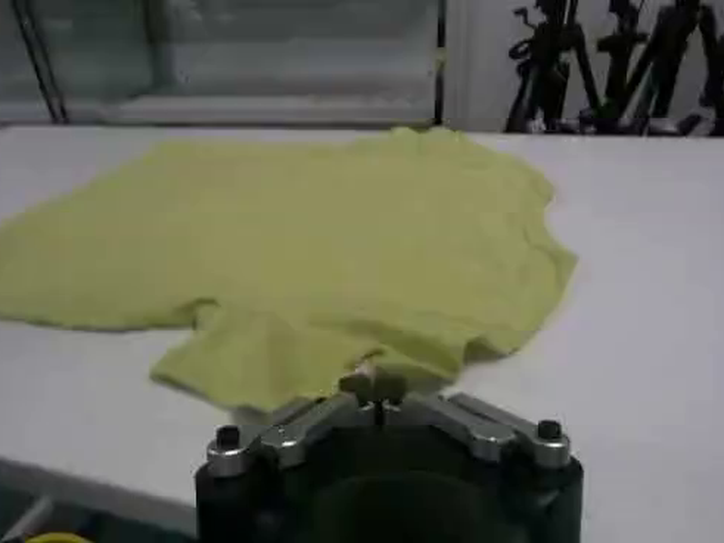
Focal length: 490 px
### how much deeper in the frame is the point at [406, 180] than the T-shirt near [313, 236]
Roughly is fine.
approx. 11 centimetres

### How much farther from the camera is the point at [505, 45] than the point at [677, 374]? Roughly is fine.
approx. 119 centimetres

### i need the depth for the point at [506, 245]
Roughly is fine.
approx. 39 centimetres

